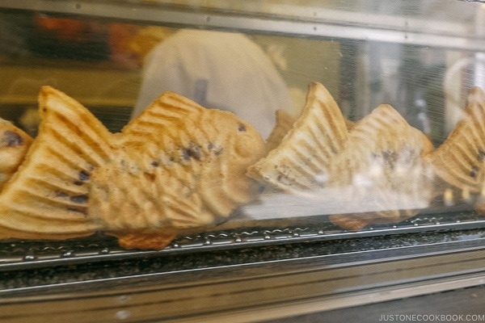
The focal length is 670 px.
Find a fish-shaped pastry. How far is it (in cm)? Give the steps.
Pixel: (350, 164)
Endpoints: (272, 149), (431, 180)
Apparent span = sqrt((431 - 272)^2 + (180 - 149)^2) = 162 px
True span ≈ 11.2 cm
Distance = focal length * true span / apparent span = 670 * 11.2 / 162 = 46.3 cm
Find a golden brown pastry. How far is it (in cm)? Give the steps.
Pixel: (177, 169)
Endpoints: (90, 210), (256, 132)
Apparent span = sqrt((256 - 90)^2 + (210 - 132)^2) = 183 px
True span ≈ 11.7 cm
Distance = focal length * true span / apparent span = 670 * 11.7 / 183 = 42.8 cm
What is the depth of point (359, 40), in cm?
48.3
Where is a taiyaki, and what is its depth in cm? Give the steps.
Pixel: (382, 170)
Endpoints: (363, 227), (397, 112)
Apparent span = sqrt((397 - 363)^2 + (227 - 112)^2) = 120 px
True span ≈ 8.5 cm
Distance = focal length * true span / apparent span = 670 * 8.5 / 120 = 47.5 cm
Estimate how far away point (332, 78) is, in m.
0.474
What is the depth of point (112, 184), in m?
0.408
